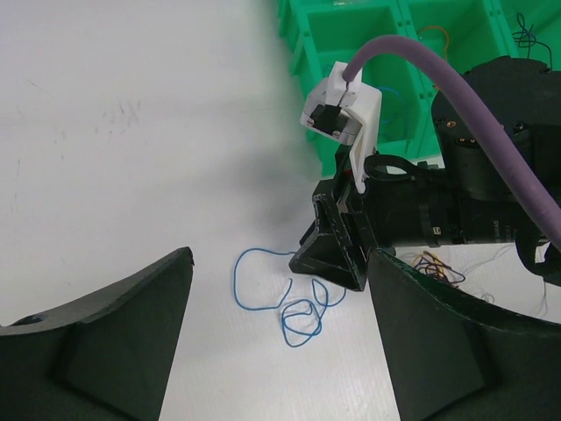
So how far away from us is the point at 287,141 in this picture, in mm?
roughly 427 millimeters
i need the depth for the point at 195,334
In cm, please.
roughly 36.7 centimeters
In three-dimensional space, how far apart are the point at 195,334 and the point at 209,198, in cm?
roughly 15.1 centimeters
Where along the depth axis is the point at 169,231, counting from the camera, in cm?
roughly 38.6 centimeters
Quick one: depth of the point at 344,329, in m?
roughly 0.388 meters
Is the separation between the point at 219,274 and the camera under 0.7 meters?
yep
